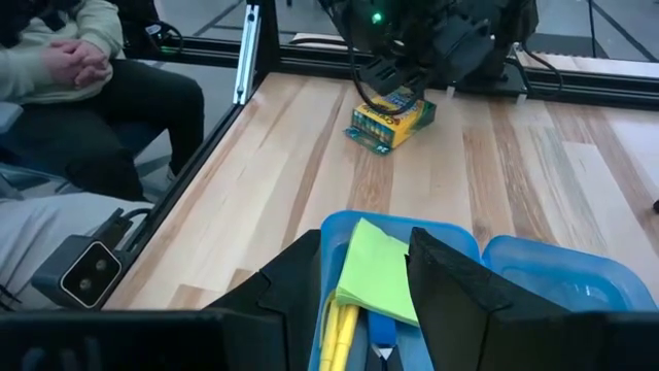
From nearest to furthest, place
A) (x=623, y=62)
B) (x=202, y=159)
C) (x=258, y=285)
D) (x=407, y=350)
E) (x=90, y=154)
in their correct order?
(x=258, y=285)
(x=407, y=350)
(x=202, y=159)
(x=623, y=62)
(x=90, y=154)

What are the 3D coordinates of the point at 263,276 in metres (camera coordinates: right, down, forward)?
(-0.015, 0.019, 0.071)

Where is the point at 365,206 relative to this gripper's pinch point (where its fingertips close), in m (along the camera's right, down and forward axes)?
(0.025, 0.003, 0.259)

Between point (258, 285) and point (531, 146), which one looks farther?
point (531, 146)

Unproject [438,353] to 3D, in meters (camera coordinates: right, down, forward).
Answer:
(0.026, 0.041, 0.081)

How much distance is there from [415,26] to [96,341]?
405 millimetres

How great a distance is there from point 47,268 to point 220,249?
0.430 ft

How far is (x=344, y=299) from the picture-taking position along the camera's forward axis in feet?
0.86

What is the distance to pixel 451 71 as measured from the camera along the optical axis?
371mm

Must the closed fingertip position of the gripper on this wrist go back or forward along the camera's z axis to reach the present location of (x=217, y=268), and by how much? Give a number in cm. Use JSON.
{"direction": "forward", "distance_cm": 20.3}

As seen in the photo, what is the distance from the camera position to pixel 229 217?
1.167 ft

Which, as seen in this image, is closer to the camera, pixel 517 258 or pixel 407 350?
pixel 407 350

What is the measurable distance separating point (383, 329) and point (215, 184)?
24.7 cm

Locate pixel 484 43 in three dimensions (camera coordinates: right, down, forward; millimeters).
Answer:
(167, -159, 366)

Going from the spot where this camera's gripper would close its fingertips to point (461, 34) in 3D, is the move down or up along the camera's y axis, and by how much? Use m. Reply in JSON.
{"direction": "up", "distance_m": 0.188}

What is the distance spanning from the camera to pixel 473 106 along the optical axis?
0.51 m

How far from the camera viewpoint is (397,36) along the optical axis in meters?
0.38

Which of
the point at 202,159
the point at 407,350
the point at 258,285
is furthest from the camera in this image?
the point at 202,159

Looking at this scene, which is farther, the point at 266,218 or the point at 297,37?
the point at 297,37

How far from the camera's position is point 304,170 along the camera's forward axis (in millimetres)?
409

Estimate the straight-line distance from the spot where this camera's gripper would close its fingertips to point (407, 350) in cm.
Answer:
19.3

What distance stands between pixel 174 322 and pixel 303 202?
0.34 metres

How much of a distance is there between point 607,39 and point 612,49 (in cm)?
22.4

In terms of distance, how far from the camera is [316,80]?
0.56 m

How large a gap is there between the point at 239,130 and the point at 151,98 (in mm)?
766

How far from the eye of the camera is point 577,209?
14.44 inches

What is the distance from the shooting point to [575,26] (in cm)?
279.7
